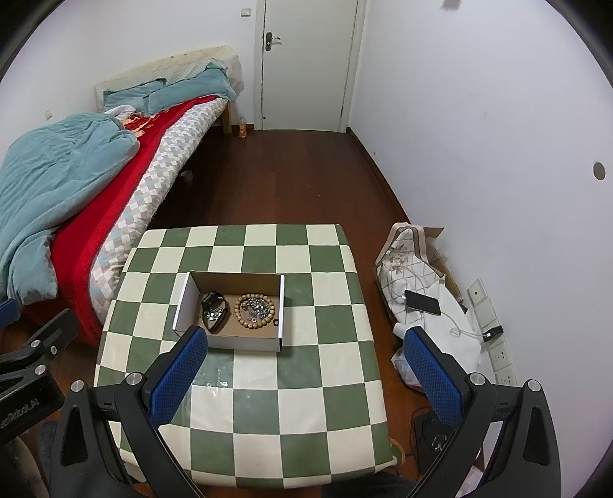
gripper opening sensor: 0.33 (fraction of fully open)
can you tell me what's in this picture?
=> a bedroom with a green and white checkered table holding an open box of accessories, a bed with blue and red bedding, a closed white door, and gripper arms in the foreground.
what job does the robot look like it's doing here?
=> sorting or packing small accessories
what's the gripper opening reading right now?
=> the gripper opening reads 0.33 of fully open.
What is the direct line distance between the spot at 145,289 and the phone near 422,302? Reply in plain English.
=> Somewhere around 85.4 centimeters.
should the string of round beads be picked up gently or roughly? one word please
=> gently
